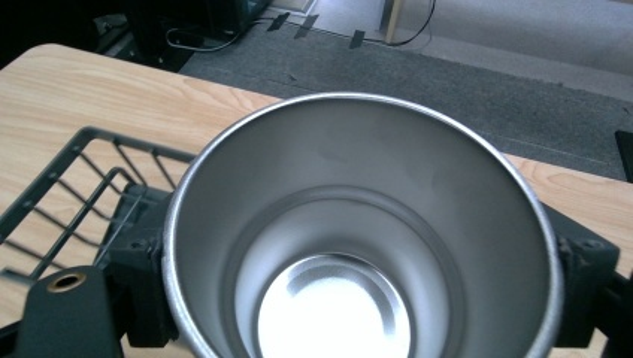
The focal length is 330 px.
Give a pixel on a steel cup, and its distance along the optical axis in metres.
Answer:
[359, 246], 0.101 metres

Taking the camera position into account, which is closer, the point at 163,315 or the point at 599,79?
the point at 163,315

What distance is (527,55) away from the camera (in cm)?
143.8

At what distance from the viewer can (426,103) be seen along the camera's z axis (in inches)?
49.95

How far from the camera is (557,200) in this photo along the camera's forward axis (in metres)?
0.293

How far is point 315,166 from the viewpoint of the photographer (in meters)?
0.087

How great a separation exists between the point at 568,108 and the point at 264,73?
1217mm

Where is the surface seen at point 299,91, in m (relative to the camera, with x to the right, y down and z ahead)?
(-0.066, -0.346, 1.290)

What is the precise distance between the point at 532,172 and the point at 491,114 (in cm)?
107.4

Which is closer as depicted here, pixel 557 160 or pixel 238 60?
pixel 557 160

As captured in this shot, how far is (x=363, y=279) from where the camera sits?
0.103 metres

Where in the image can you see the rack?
(67,187)

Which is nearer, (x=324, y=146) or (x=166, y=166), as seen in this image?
(x=324, y=146)

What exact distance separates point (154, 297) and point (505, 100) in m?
1.490

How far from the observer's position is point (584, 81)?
1352 millimetres

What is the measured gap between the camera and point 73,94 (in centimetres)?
35.7

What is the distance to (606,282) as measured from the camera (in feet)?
0.203

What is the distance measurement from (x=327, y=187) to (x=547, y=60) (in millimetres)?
1760

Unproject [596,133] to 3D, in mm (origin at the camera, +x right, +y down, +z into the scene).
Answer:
(1050, -169, 1205)
